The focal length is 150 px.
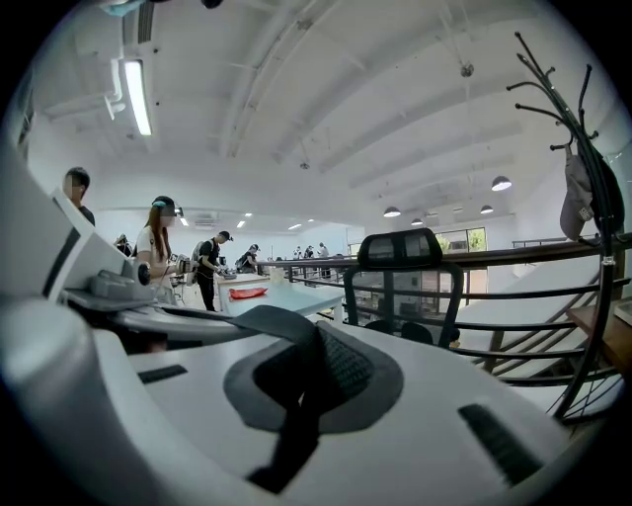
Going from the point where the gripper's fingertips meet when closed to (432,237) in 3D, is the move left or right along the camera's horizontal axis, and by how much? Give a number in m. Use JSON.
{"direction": "right", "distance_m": 0.456}

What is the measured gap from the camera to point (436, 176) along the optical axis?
132.62 inches

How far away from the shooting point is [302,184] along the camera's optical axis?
4.061 m

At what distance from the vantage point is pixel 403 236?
0.617m

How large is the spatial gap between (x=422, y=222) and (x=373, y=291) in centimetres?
577.6

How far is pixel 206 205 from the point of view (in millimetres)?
3204

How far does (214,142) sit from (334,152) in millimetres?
2677

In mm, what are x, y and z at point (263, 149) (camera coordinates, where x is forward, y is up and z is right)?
(2800, 2164, -1197)

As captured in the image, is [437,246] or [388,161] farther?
[388,161]

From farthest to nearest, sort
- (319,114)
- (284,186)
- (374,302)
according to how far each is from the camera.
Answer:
(284,186) > (319,114) > (374,302)

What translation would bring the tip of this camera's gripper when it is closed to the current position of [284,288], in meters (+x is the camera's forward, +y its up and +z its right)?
(1.422, -0.366, -0.343)

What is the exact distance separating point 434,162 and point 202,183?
5819mm

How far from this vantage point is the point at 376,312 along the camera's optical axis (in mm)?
624

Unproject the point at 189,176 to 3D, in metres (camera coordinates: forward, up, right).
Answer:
(2.576, 1.655, -2.950)

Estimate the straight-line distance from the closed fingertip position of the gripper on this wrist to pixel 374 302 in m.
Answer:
0.629

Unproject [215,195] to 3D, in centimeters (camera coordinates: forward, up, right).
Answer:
(318.9, 133.9, -256.0)

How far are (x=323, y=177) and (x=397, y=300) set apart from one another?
14.135 ft

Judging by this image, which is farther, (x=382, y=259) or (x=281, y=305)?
(x=281, y=305)

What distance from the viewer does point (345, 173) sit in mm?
4039

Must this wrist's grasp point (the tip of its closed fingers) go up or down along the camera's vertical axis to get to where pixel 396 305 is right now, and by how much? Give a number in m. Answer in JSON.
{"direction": "down", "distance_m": 0.198}

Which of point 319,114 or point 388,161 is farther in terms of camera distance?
point 388,161

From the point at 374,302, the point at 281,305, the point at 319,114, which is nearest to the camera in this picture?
the point at 374,302

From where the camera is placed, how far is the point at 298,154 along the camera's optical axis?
318.2 cm

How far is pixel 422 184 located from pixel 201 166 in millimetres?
5796

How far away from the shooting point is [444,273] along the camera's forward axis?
479mm

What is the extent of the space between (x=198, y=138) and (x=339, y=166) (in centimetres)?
337.5

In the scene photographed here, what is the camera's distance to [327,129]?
256.5 cm
